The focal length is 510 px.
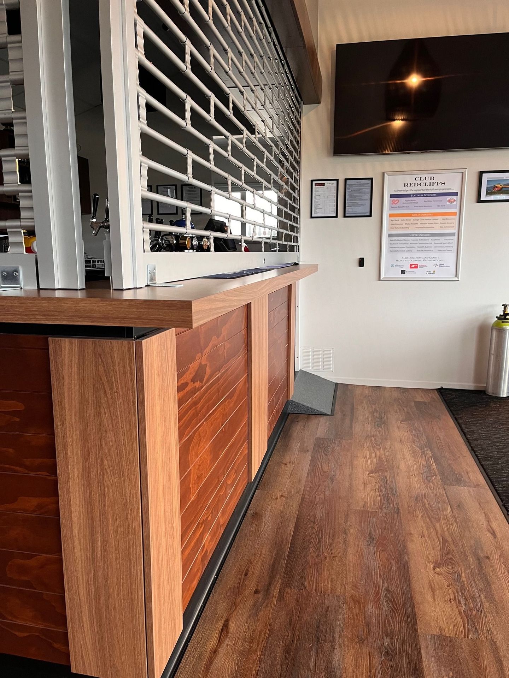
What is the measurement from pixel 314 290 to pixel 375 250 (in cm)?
66

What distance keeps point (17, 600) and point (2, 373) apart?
61 cm

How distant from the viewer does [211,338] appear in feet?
5.81

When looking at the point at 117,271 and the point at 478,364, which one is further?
the point at 478,364

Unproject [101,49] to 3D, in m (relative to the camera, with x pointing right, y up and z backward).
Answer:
(-0.34, 0.65, -1.13)

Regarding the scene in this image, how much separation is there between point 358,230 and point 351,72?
4.30 ft

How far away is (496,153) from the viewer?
4254 millimetres

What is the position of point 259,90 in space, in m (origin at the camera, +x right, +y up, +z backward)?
(0.04, 1.75, -3.57)

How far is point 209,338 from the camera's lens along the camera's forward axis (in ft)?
5.73

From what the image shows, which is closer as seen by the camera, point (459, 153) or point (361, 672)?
point (361, 672)

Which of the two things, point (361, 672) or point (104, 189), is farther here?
point (104, 189)

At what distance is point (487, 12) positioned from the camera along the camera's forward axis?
4148 mm

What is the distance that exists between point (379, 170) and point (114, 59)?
3.71 meters

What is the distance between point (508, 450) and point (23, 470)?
2916mm

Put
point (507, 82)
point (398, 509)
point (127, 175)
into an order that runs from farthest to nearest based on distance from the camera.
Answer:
point (507, 82) > point (398, 509) > point (127, 175)

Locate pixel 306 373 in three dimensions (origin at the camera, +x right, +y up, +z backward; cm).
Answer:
(49, -32, -477)

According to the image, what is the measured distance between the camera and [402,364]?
470 cm

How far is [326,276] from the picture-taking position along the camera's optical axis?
4.72 meters

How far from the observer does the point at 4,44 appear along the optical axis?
119cm

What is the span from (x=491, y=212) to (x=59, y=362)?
4.19 m

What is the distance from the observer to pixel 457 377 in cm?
463

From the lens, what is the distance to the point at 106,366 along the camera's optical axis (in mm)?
1148

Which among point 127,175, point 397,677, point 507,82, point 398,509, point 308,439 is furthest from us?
point 507,82
